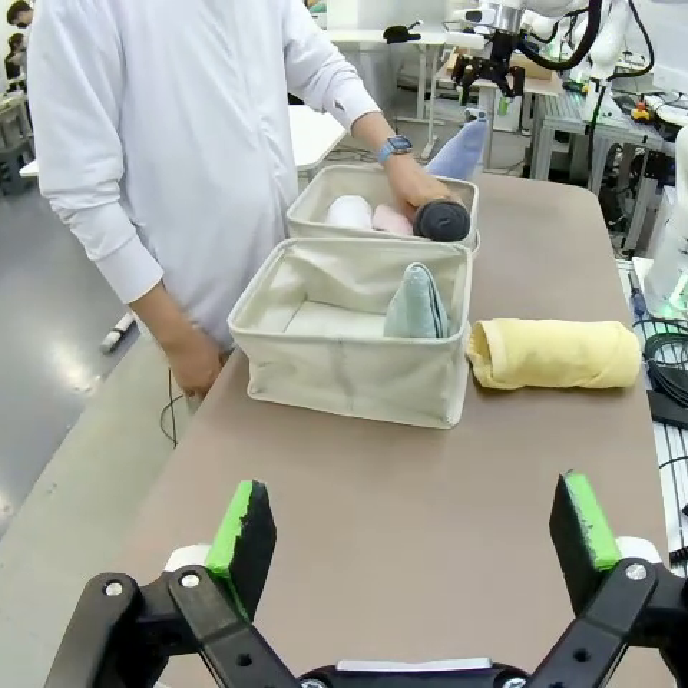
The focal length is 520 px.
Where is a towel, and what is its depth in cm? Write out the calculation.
Position in the image: (513, 354)
Edges: (554, 321), (554, 387)
Span in the image = 387 − 321 = 66 px
Real span ≈ 8.8 cm
Depth = focal length × real span ÷ span in the image = 520 × 8.8 ÷ 66 = 69.3 cm
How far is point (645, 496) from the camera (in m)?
0.56
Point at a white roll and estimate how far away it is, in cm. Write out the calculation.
Position in the image: (346, 211)
Edges: (330, 208), (371, 214)
Span in the image = √((371 − 330)² + (214 − 208)²) = 41 px
Real span ≈ 7.5 cm
Depth = focal length × real span ÷ span in the image = 520 × 7.5 ÷ 41 = 95.1 cm
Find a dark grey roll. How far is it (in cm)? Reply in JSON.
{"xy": [445, 221], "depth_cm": 75.0}
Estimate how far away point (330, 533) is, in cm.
52.4
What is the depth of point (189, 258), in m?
0.72
